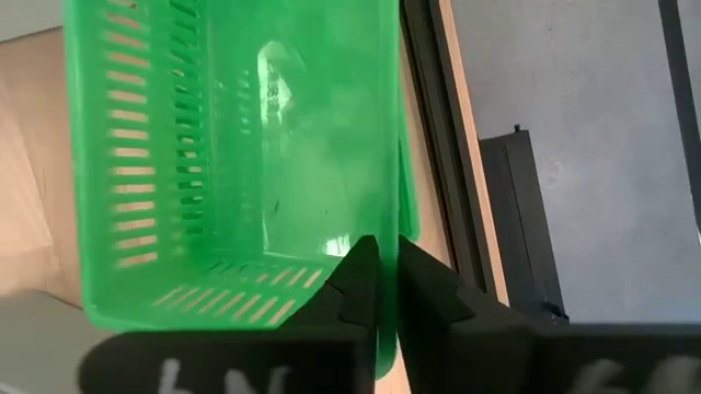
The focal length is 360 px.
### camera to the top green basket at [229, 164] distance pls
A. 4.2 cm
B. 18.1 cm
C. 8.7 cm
B

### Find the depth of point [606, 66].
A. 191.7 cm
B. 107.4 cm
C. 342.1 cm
B

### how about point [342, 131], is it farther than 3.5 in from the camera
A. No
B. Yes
B

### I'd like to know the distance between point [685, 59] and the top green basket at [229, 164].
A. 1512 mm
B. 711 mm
A

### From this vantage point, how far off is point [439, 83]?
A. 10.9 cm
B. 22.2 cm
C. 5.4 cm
B

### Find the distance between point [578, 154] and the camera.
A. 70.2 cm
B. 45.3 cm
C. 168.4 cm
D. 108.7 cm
D

